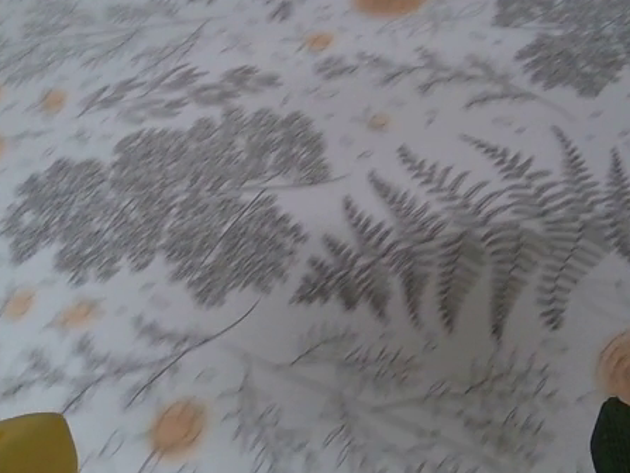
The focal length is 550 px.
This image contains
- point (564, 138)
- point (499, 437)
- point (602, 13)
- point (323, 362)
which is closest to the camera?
point (499, 437)

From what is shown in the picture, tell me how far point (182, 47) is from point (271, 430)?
213mm

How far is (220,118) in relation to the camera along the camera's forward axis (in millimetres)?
278

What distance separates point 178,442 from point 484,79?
217 mm

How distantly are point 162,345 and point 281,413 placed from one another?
0.056 meters

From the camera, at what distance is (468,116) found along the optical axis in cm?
26.3

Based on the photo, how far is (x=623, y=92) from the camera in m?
0.261

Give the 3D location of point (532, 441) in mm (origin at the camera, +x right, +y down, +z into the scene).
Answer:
(76, 72, 190)

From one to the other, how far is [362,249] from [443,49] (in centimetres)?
12.6

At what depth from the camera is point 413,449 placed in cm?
19.3

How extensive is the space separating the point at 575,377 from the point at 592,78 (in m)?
0.154

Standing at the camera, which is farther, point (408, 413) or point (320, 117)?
point (320, 117)

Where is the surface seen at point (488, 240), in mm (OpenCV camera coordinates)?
(73, 1, 229)

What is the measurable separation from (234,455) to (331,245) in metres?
0.091

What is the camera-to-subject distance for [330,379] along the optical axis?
0.208 metres

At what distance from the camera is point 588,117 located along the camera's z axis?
255 millimetres

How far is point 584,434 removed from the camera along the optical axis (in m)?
0.189

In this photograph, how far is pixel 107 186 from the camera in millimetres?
265

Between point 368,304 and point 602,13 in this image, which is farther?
point 602,13

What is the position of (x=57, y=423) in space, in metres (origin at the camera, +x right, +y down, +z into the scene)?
(-0.042, 0.030, 0.091)

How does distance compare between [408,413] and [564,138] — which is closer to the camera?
[408,413]

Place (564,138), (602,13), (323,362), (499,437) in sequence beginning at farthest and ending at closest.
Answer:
(602,13) > (564,138) > (323,362) > (499,437)

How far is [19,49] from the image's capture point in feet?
1.050
